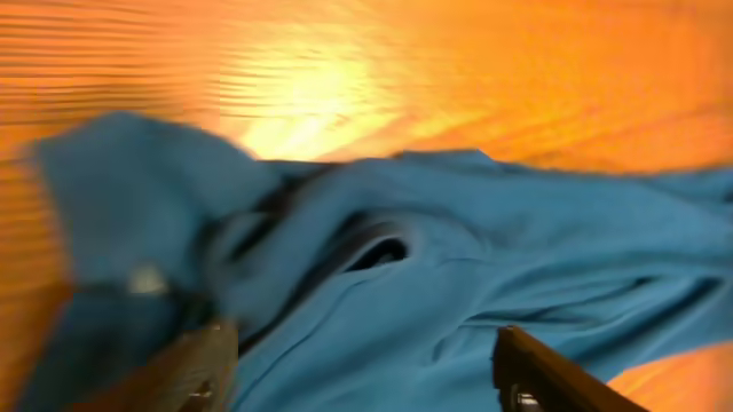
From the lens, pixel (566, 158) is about 31.9cm away.
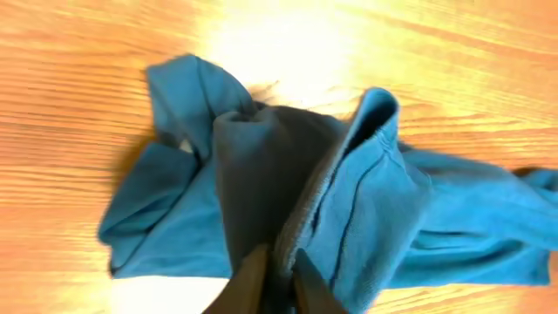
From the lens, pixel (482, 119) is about 40.3cm away.
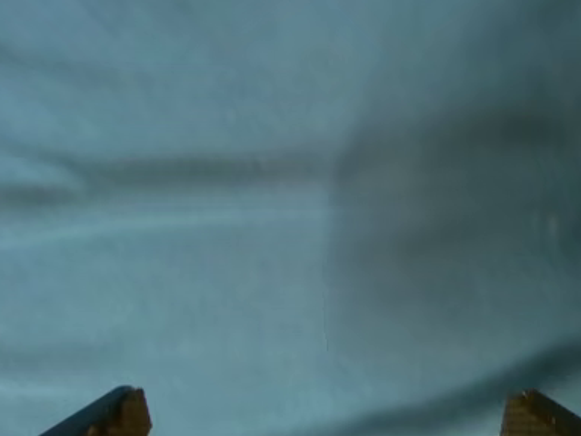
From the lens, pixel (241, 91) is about 18.2cm away.
